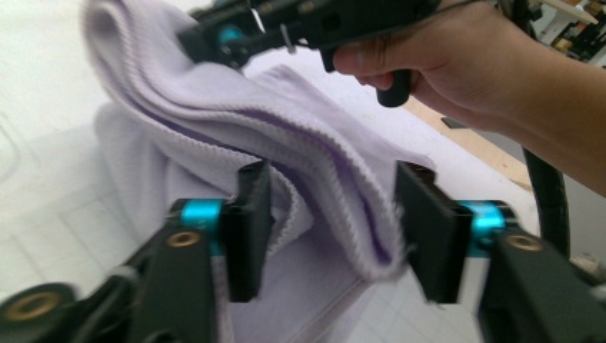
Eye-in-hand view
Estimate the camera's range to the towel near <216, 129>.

Approx. 116 mm

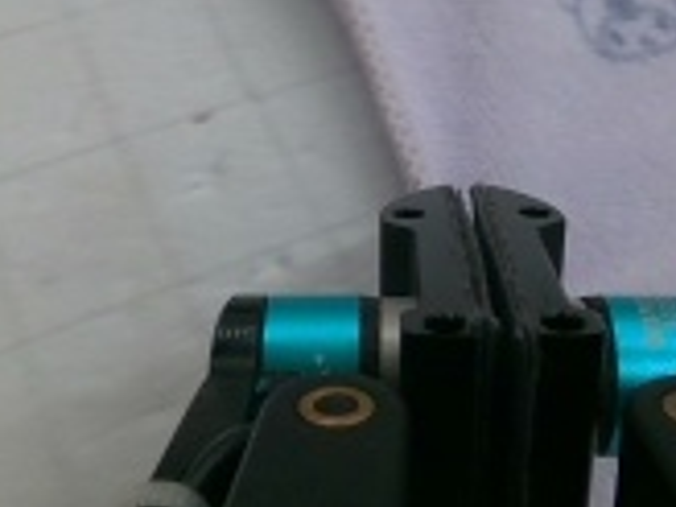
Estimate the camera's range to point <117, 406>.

Approx. 104 mm

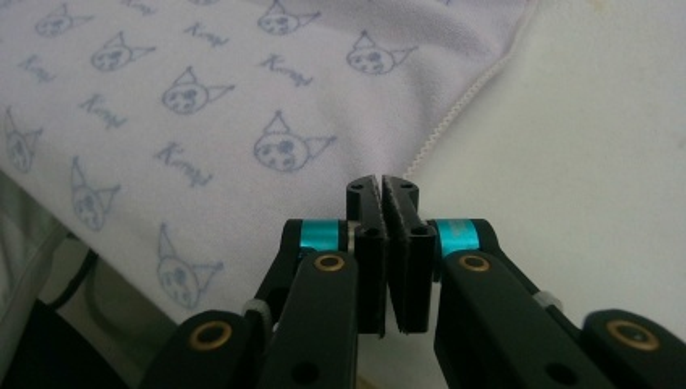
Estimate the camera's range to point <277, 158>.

Approx. 142 mm

